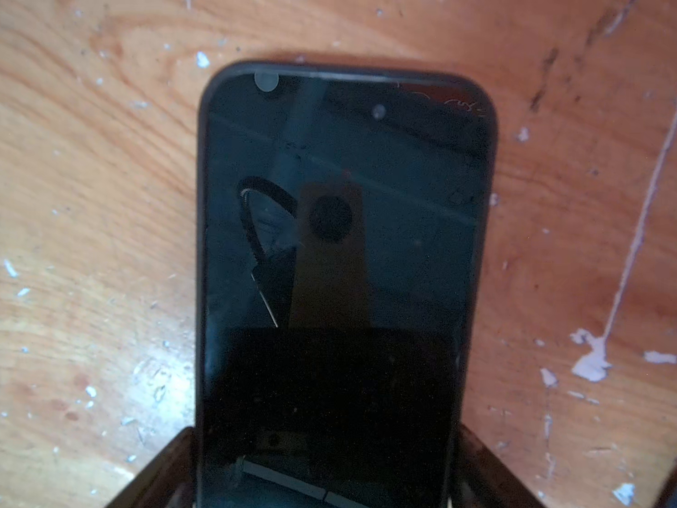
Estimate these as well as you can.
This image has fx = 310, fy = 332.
Which horizontal and vertical shift centers the end effector on the phone at pixel (332,265) in inches? No need to be exact. Tell me briefly.
The offset is 0 inches right and 2 inches up.
